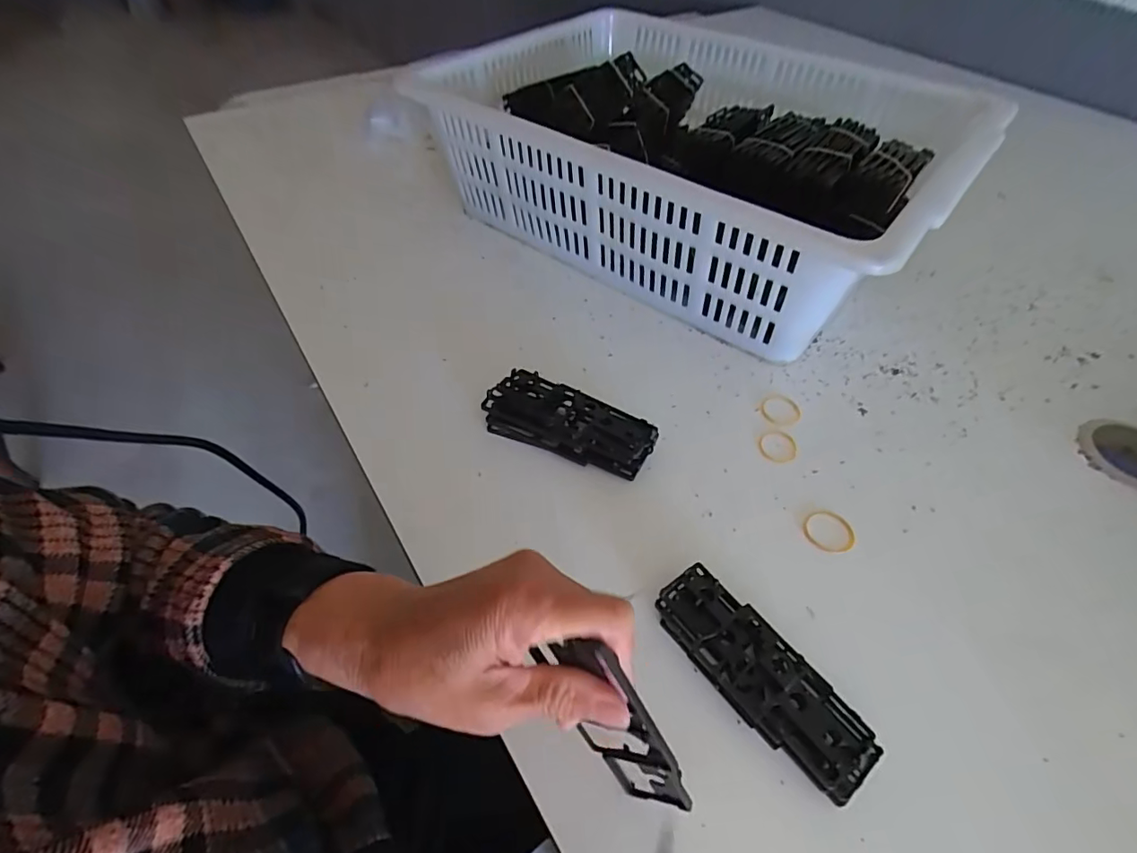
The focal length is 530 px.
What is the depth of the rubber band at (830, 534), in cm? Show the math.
Opposite edges: (802, 531), (854, 531)
Actual span ≈ 3.5 cm
Span in pixels = 854 - 802 = 52 px
Depth = focal length * actual span / span in pixels = 530 * 3.5 / 52 = 35.7 cm
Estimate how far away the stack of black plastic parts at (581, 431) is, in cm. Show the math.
Opposite edges: (486, 393), (652, 451)
Actual span ≈ 13.2 cm
Span in pixels = sqrt((652 - 486)^2 + (451 - 393)^2) = 176 px
Depth = focal length * actual span / span in pixels = 530 * 13.2 / 176 = 39.8 cm
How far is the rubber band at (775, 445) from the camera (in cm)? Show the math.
Opposite edges: (757, 447), (797, 447)
Actual span ≈ 3.0 cm
Span in pixels = 797 - 757 = 40 px
Depth = focal length * actual span / span in pixels = 530 * 3.0 / 40 = 39.8 cm
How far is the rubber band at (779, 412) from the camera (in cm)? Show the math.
Opposite edges: (758, 411), (801, 411)
Actual span ≈ 3.5 cm
Span in pixels = 801 - 758 = 43 px
Depth = focal length * actual span / span in pixels = 530 * 3.5 / 43 = 43.1 cm
